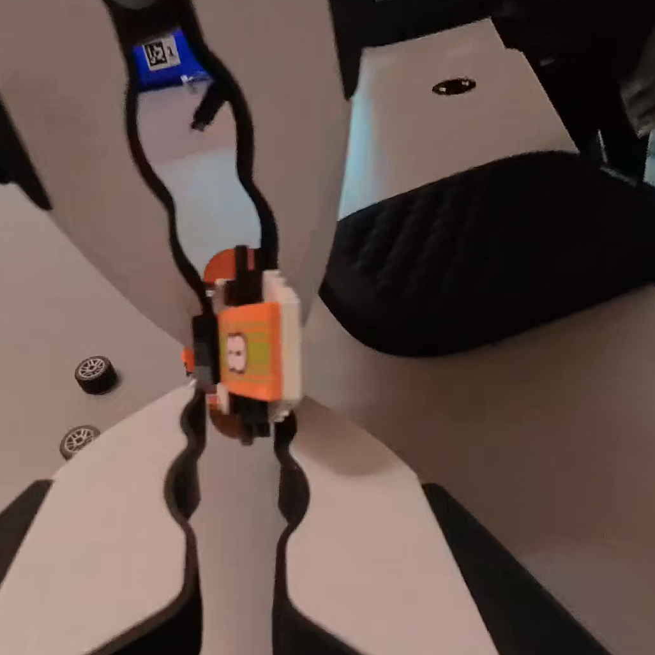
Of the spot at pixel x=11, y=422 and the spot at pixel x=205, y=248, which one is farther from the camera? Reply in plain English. Between the spot at pixel x=205, y=248 and the spot at pixel x=11, y=422, the one lying at greater depth is the spot at pixel x=205, y=248.
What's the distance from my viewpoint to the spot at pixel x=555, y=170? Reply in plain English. Along the camera's viewing axis, the spot at pixel x=555, y=170 is 34.6 cm out.
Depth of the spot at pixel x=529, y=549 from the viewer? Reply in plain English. In camera coordinates, the spot at pixel x=529, y=549 has a depth of 18.5 cm.
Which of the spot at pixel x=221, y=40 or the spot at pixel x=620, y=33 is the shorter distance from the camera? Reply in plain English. Weighing the spot at pixel x=221, y=40 against the spot at pixel x=620, y=33 for camera distance, the nearer is the spot at pixel x=221, y=40.
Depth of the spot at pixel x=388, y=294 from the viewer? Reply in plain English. From the viewpoint of this photo, the spot at pixel x=388, y=294 is 27.4 cm away.
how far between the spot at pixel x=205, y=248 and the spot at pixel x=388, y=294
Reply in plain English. The segment joining the spot at pixel x=205, y=248 and the spot at pixel x=388, y=294 has a length of 15.3 cm.
